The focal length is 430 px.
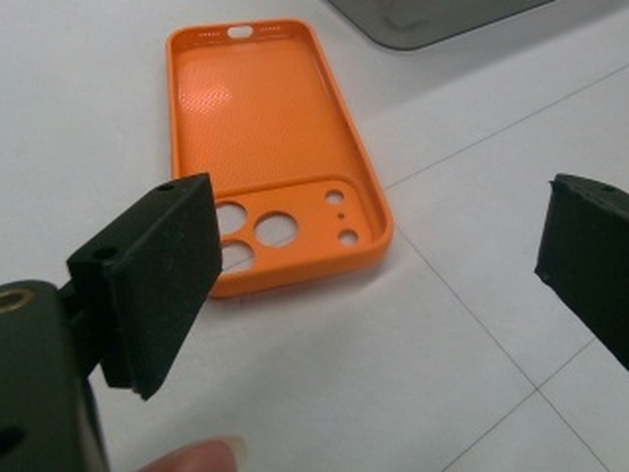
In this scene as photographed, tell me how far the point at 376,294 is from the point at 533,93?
0.146m

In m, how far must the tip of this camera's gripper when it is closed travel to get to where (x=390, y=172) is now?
0.080

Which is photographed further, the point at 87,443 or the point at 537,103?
the point at 537,103

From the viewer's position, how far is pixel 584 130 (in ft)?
0.647

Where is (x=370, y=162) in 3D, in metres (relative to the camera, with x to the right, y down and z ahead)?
(0.023, -0.030, 0.172)

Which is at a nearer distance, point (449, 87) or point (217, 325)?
point (217, 325)

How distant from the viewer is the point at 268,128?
0.195 metres

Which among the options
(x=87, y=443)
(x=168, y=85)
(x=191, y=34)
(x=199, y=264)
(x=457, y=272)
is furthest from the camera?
(x=191, y=34)

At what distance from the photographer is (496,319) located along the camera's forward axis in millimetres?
144

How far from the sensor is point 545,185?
0.582 ft

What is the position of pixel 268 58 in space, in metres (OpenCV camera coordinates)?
(-0.024, -0.093, 0.225)

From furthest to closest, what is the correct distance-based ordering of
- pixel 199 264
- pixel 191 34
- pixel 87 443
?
pixel 191 34 > pixel 199 264 > pixel 87 443

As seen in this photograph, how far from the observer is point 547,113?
20.4 centimetres

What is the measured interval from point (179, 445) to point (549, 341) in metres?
0.121

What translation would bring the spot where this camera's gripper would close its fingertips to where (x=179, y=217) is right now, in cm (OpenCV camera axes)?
(-4.1, 0.1, -1.8)

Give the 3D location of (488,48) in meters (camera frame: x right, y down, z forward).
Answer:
(0.098, -0.106, 0.232)

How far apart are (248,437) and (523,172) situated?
0.499 feet

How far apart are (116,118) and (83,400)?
172 mm

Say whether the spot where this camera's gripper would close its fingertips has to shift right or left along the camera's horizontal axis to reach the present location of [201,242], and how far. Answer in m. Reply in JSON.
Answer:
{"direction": "left", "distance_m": 0.039}

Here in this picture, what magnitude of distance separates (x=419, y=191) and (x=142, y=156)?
0.385 feet

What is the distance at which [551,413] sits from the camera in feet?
0.415

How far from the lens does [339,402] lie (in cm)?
12.8

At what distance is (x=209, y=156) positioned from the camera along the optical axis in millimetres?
185

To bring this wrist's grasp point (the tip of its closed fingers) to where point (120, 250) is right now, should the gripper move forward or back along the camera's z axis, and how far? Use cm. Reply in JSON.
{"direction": "back", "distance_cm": 3.4}

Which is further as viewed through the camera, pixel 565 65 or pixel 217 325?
pixel 565 65

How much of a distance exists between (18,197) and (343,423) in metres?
0.148

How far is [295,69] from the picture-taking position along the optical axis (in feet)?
0.720
